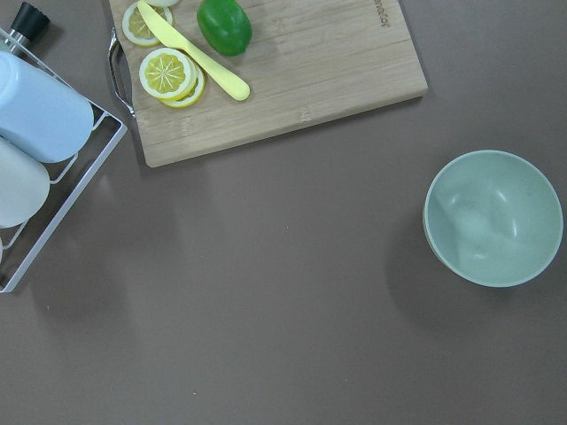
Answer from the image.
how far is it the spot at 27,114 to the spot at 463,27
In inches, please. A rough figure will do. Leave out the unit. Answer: 19
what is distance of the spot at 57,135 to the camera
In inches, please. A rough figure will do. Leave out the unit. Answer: 14
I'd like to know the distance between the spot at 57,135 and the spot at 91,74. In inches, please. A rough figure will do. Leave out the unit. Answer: 6
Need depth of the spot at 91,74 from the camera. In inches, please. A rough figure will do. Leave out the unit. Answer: 19
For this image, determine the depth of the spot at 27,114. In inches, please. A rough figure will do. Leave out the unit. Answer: 13
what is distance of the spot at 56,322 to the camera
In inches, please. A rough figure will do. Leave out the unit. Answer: 18
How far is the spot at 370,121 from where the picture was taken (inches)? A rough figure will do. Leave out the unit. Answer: 19
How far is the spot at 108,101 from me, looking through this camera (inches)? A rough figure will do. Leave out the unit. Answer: 19
